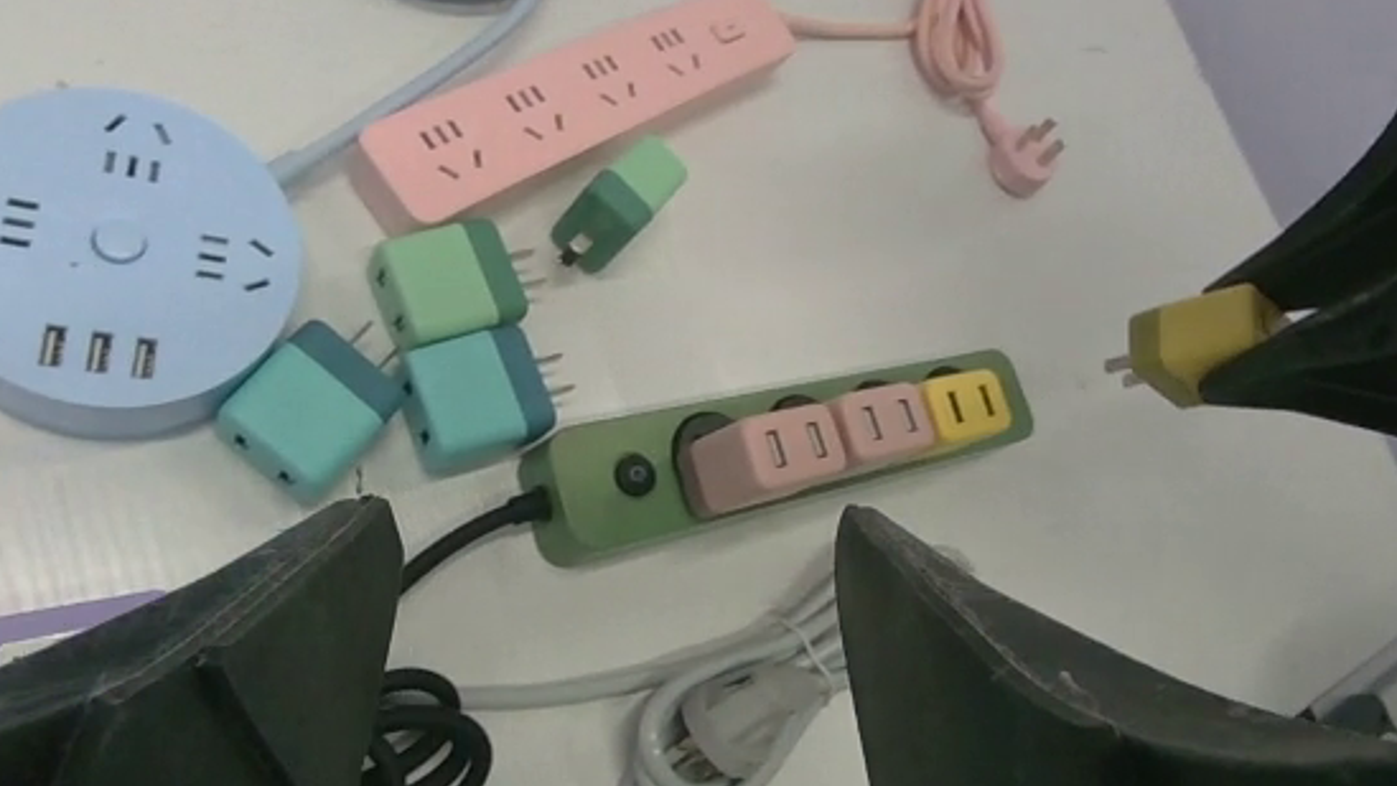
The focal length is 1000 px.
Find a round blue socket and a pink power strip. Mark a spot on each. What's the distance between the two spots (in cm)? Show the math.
Round blue socket: pixel (105, 245), depth ~ 29.7 cm
Pink power strip: pixel (444, 156), depth ~ 36.5 cm
Gap in the image plane ~ 9.9 cm
Depth gap = 36.5 - 29.7 = 6.8 cm
Total distance = sqrt(gap in the image plane**2 + depth gap**2) = sqrt(9.9**2 + 6.8**2) = 12.0 cm
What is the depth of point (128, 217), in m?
0.303
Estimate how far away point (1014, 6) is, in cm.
63.0
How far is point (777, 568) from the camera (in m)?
0.408
